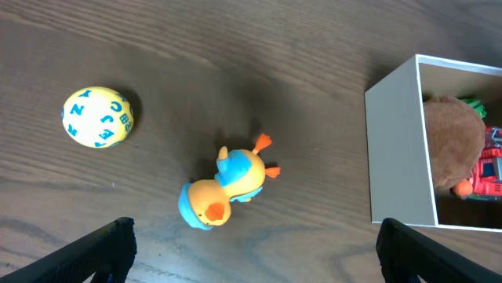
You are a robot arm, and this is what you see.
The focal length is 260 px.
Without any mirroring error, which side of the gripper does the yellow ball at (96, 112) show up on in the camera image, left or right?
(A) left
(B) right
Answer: (A)
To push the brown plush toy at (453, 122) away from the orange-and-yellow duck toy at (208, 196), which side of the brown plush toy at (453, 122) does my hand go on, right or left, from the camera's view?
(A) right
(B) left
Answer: (B)
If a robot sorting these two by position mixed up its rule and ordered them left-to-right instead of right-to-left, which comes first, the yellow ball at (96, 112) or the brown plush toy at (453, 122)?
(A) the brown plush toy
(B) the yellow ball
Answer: (B)
